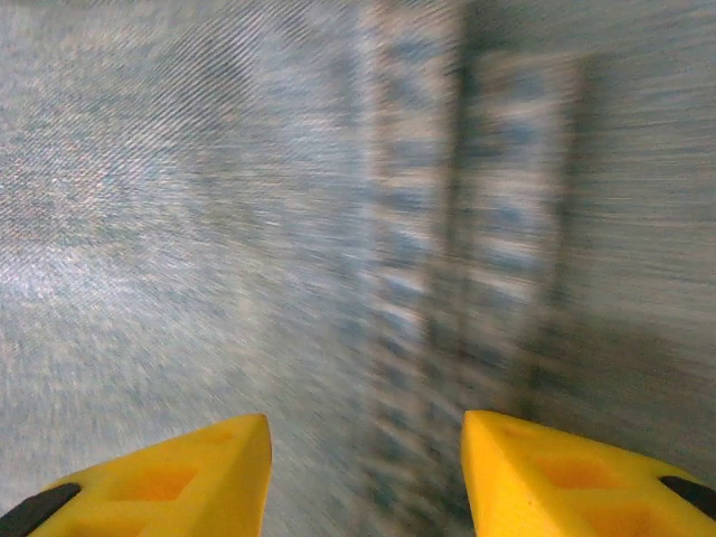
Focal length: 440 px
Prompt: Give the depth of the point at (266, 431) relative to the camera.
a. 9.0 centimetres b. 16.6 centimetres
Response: a

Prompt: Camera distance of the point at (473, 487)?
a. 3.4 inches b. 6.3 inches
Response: a

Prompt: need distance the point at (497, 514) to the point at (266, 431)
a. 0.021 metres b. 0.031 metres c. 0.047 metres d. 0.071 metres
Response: c

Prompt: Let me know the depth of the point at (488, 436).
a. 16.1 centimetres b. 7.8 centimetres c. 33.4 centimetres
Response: b

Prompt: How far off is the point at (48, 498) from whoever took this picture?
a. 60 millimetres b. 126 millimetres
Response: a

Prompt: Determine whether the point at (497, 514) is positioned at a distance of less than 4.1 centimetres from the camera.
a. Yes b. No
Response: b

